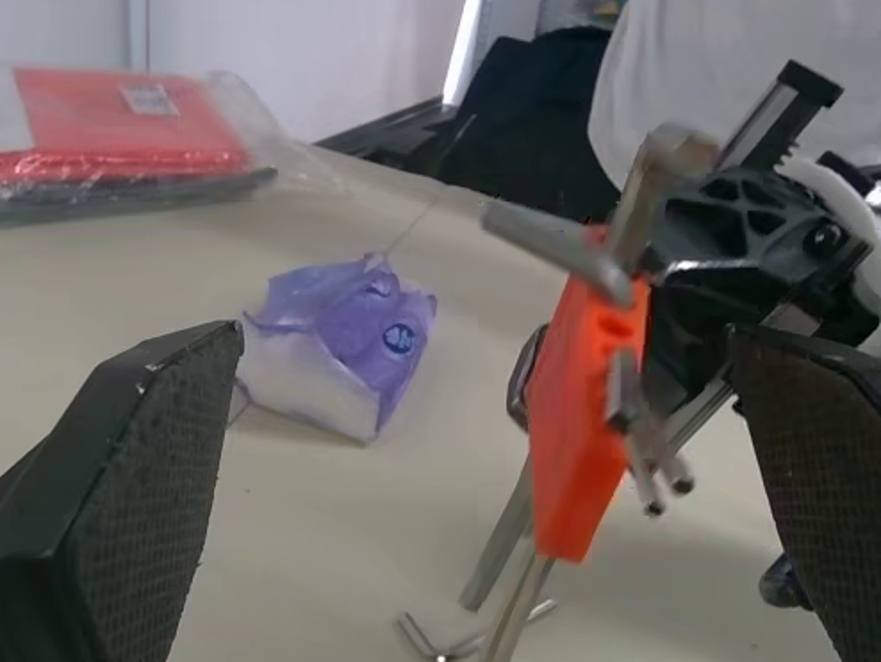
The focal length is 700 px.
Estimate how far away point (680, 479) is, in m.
0.094
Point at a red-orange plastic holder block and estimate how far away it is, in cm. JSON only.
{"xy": [576, 452], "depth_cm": 8.7}
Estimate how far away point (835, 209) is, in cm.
16.4
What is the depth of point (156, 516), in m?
0.071
